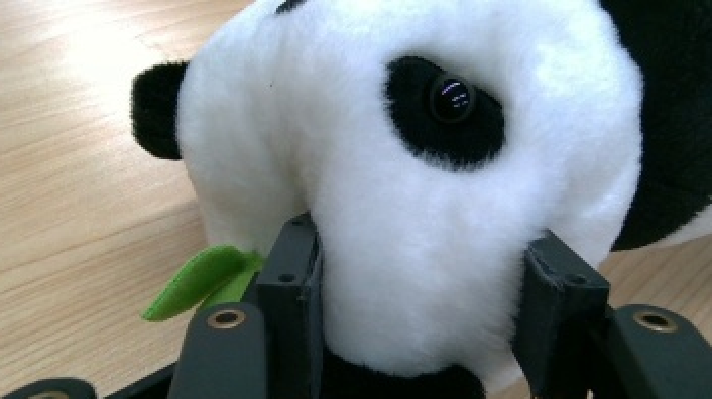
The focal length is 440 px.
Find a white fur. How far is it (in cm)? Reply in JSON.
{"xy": [293, 148], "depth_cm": 9.6}
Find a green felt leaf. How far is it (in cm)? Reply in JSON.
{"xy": [214, 277], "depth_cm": 10.7}
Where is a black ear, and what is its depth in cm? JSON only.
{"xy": [158, 81], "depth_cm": 10.5}
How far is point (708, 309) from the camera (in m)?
0.185
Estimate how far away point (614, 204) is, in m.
0.093
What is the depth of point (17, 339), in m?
0.132
